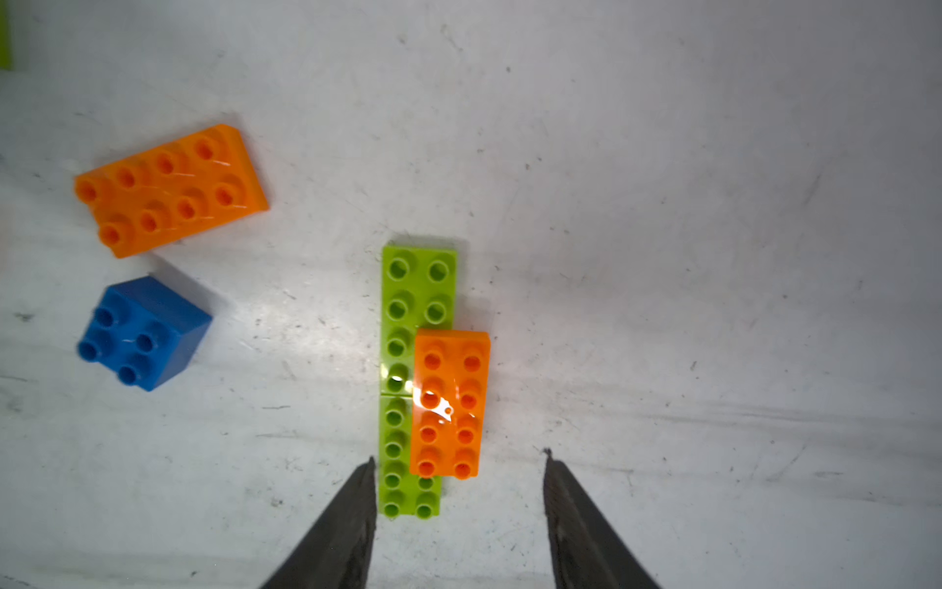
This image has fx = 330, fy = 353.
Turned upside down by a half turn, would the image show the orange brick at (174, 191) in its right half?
yes
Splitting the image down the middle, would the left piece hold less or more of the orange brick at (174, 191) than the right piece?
more
